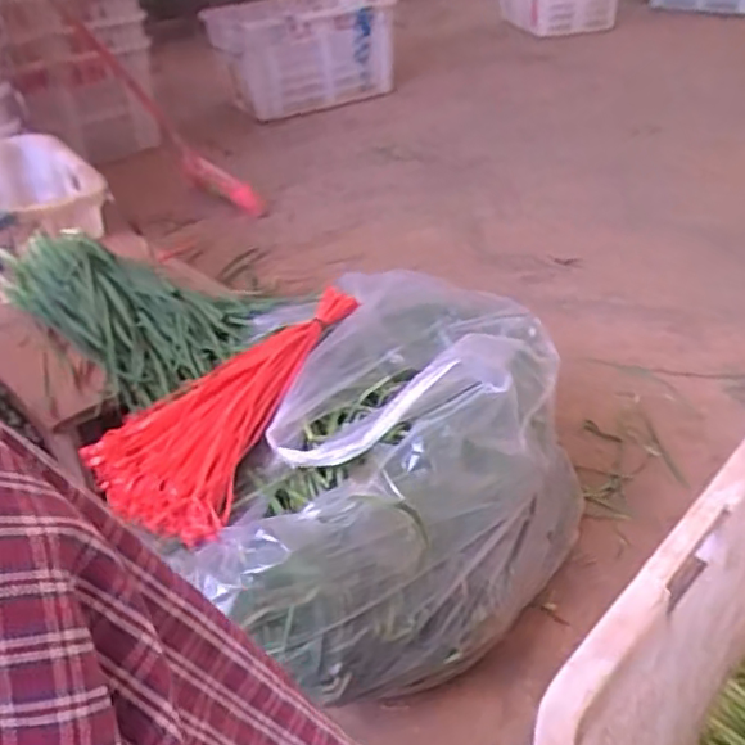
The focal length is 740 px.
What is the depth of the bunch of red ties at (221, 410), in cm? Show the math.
Edge pixels: (92, 476), (357, 304)
Real span ≈ 33.1 cm
Span in the image = √((357 − 92)² + (476 − 304)²) = 316 px
Depth = focal length × real span ÷ span in the image = 740 × 33.1 ÷ 316 = 77.5 cm
